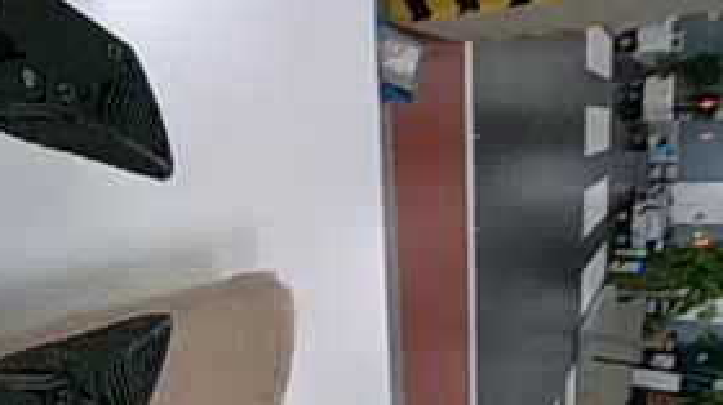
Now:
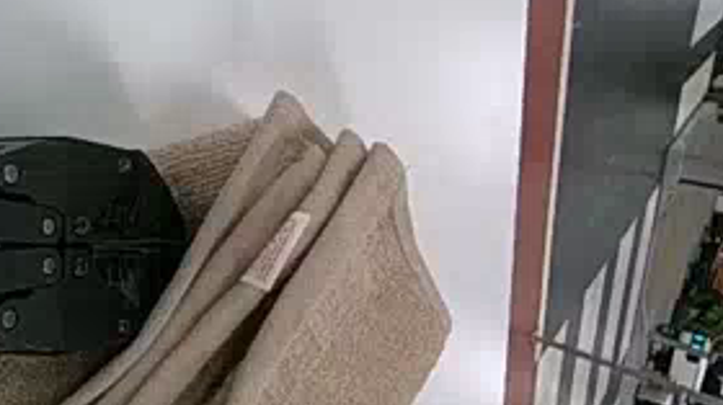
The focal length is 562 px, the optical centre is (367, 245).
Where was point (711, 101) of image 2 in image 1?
[610, 284]
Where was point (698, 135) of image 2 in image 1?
[604, 315]
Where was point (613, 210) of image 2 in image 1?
[533, 392]
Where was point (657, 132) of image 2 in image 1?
[564, 315]
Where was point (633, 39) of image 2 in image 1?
[530, 236]
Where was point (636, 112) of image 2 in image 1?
[543, 297]
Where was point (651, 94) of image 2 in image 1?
[554, 280]
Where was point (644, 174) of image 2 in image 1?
[559, 354]
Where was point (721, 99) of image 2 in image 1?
[618, 282]
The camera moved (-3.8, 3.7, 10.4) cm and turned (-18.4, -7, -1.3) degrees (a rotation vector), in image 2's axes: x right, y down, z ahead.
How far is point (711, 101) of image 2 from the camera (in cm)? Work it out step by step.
Same point in image 1: (610, 284)
Lens distortion: small
Without the rotation = (610, 284) rotated by (18.4, 7, 1.3) degrees = (707, 104)
Disparity in x = 707 − 711 = -4 px, too small to triangulate
Depth by eye ≈ 728.8 cm
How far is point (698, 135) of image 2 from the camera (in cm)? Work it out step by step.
Same point in image 1: (604, 315)
Lens distortion: small
Without the rotation = (604, 315) rotated by (18.4, 7, 1.3) degrees = (694, 138)
Disparity in x = 694 − 698 = -4 px, too small to triangulate
Depth by eye ≈ 693.8 cm
